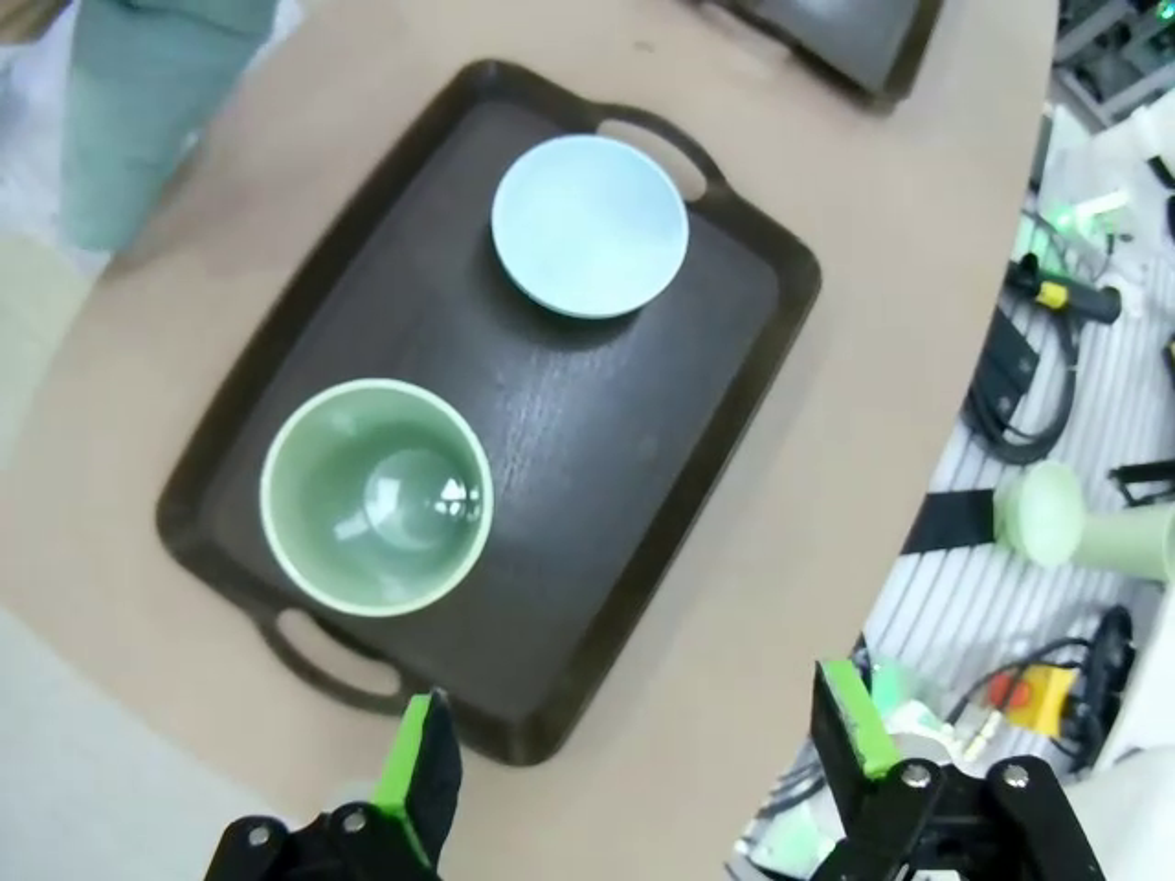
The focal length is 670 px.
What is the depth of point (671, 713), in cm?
41.5
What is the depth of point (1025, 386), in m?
0.635
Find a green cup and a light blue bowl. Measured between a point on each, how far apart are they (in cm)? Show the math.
Green cup: pixel (377, 487), depth ≈ 38.7 cm
Light blue bowl: pixel (590, 221), depth ≈ 36.9 cm
Difference in the image plane ≈ 20.0 cm
Depth difference = 38.7 - 36.9 = 1.8 cm
Distance = √(difference in the image plane² + depth difference²) = √(20.0² + 1.8²) = 20.1 cm
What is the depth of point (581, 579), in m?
0.407
